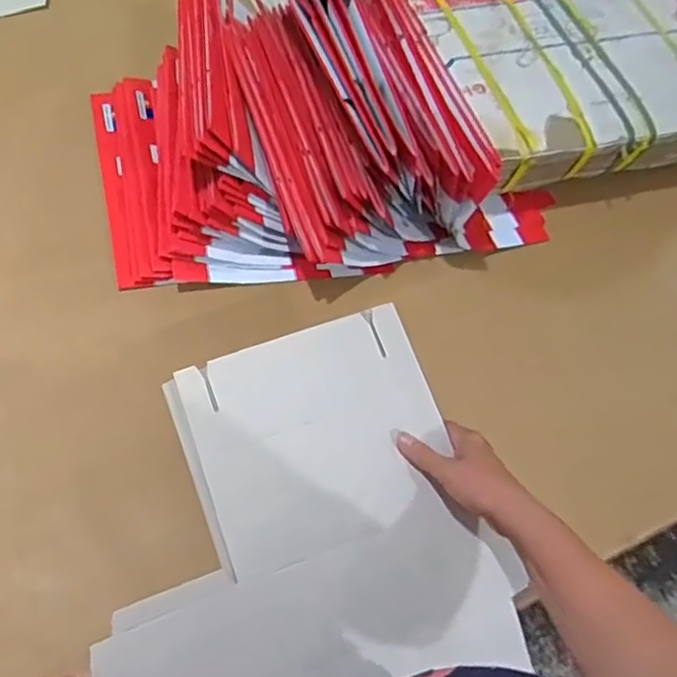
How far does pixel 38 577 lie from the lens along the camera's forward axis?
0.61m

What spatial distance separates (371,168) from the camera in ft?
2.47

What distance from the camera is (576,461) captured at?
131.9cm

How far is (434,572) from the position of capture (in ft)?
2.04

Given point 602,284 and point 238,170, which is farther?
point 602,284

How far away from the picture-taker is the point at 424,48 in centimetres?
82.9

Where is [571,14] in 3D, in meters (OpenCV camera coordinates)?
(0.328, -0.479, 0.981)

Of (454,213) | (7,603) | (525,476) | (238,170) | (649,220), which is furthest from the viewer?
(525,476)

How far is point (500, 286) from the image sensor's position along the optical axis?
1.22 metres

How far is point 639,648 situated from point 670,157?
0.72 m

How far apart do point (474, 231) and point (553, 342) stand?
16.41 inches

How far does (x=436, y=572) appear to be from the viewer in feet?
2.04

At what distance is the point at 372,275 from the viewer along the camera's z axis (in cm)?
85.7

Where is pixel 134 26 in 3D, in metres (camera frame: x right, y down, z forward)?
(-0.336, -0.512, 0.960)

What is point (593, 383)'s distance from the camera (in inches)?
50.48

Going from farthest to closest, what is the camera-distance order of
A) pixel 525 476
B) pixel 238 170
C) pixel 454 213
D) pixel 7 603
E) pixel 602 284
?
pixel 525 476, pixel 602 284, pixel 454 213, pixel 238 170, pixel 7 603

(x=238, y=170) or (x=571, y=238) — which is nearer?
(x=238, y=170)

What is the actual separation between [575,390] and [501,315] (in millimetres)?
196

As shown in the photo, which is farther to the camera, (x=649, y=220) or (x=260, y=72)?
(x=649, y=220)

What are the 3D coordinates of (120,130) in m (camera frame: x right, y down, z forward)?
(-0.320, -0.305, 0.860)

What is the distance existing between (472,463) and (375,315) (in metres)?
0.17

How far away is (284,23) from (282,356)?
0.50m

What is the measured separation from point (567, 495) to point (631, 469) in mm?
125
